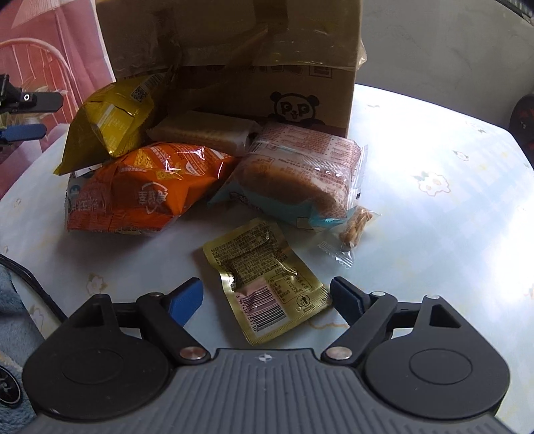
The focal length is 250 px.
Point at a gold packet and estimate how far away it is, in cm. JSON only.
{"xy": [271, 291], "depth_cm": 15.0}
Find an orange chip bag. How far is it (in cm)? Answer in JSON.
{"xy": [136, 193], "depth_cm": 14.3}
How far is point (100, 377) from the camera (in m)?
0.040
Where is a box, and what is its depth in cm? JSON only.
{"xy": [299, 78], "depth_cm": 19.3}
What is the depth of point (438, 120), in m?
0.305
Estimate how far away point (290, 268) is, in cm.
15.9
